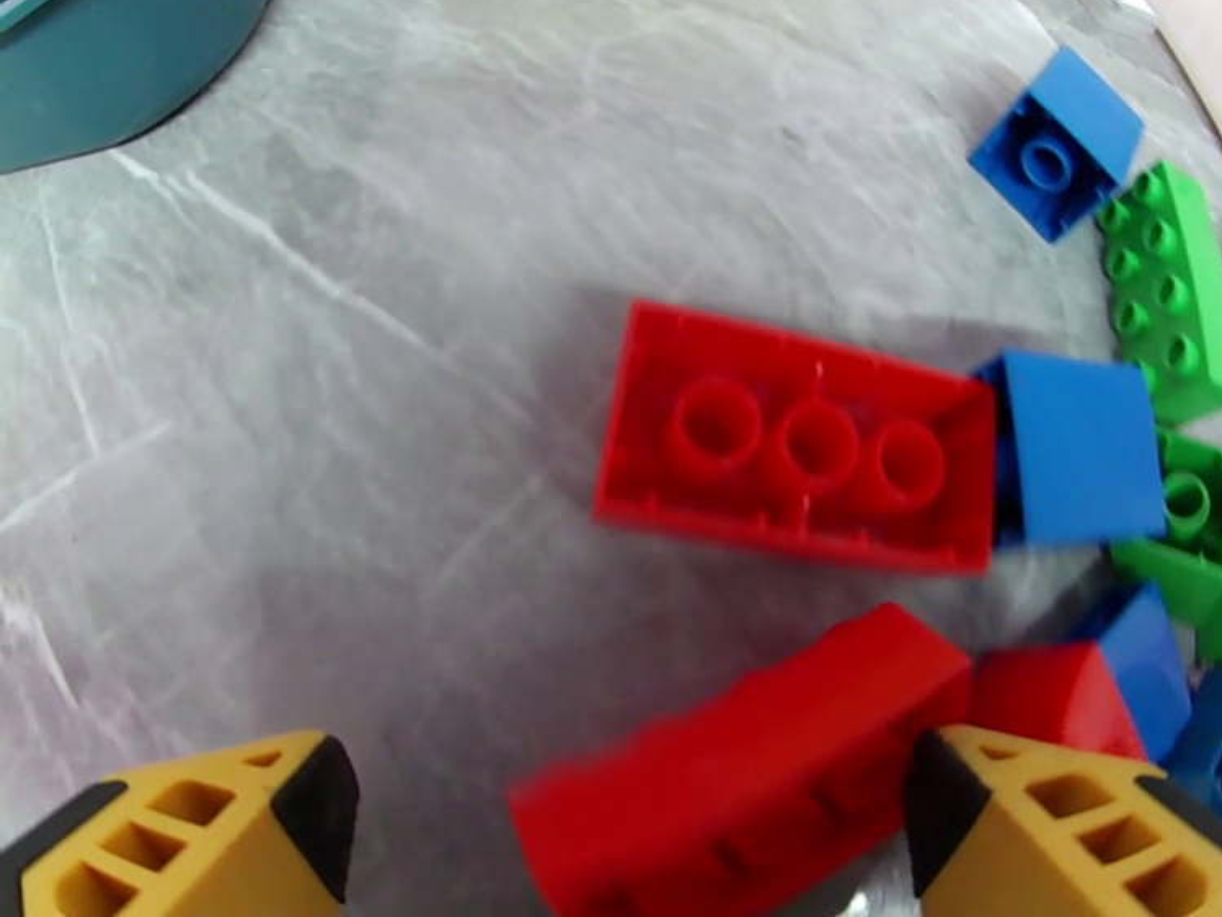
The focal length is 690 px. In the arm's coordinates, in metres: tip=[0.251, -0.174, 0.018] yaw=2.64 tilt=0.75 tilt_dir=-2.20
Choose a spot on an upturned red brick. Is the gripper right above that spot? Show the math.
Upturned red brick: pixel (800, 447)
Where the gripper would land: (651, 772)
Offset right in the picture ≈ 0.022 m
Offset up in the picture ≈ 0.049 m
Picture right, in the arm's axes = (cos(yaw), sin(yaw)) = (cos(2.64), sin(2.64)) = (-0.877, 0.481)
Picture up, in the arm's axes = (-sin(yaw), cos(yaw)) = (-0.481, -0.877)
Move = offset right · picture right + offset up · picture up = 0.022 · (-0.877, 0.481) + 0.049 · (-0.481, -0.877) = (-0.043, -0.032) m
Goal = tip + move = (0.251, -0.174) + (-0.043, -0.032) = (0.208, -0.206) m
Length of the move = √((-0.043)² + (-0.032)²) = 0.054 m
Lined up (within 0.02 m)? 0.054 ≥ 0.02, so no
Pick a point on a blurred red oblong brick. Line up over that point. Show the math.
Blurred red oblong brick: pixel (741, 784)
Where the gripper would land: (651, 772)
Offset right in the picture ≈ 0.009 m
Offset up in the picture ≈ 0.002 m
Picture right, in the arm's axes = (cos(yaw), sin(yaw)) = (cos(2.64), sin(2.64)) = (-0.877, 0.481)
Picture up, in the arm's axes = (-sin(yaw), cos(yaw)) = (-0.481, -0.877)
Move = offset right · picture right + offset up · picture up = 0.009 · (-0.877, 0.481) + 0.002 · (-0.481, -0.877) = (-0.009, 0.003) m
Goal = tip + move = (0.251, -0.174) + (-0.009, 0.003) = (0.242, -0.171) m
Length of the move = √((-0.009)² + 0.003²) = 0.009 m
Lined up to begin with (within 0.02 m)? 0.009 < 0.02, so yes
